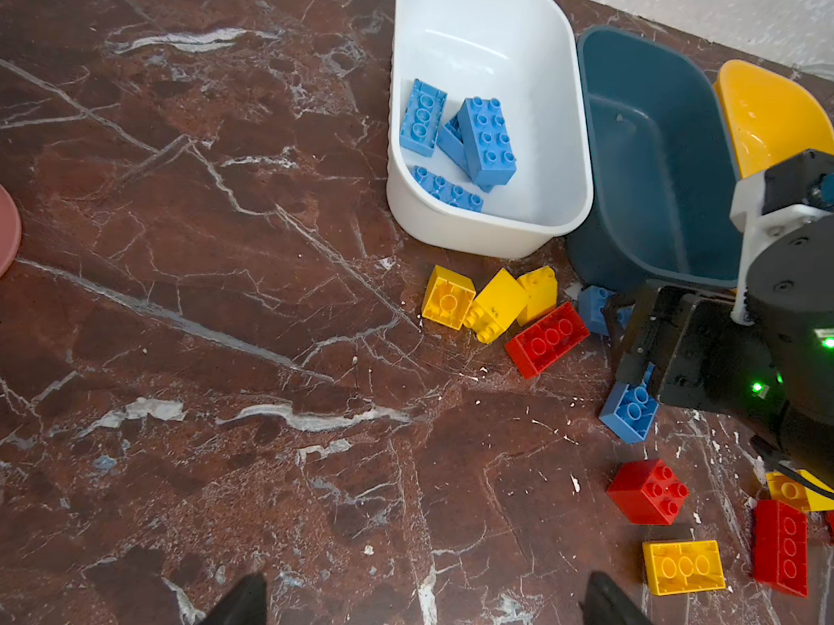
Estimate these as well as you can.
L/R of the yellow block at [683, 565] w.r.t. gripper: right
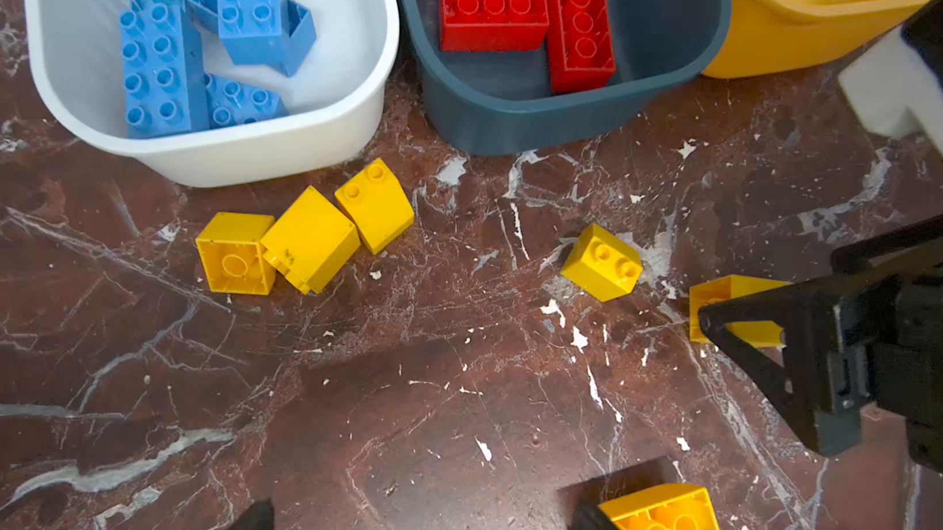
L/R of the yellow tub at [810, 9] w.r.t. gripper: right
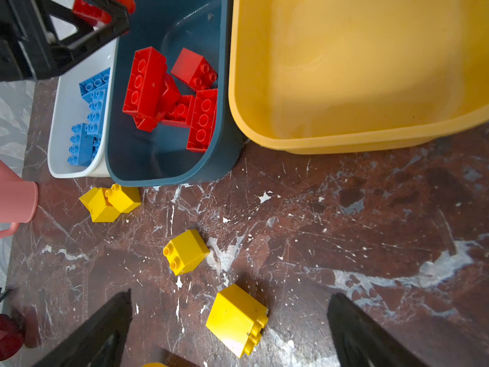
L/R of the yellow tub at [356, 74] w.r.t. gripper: right
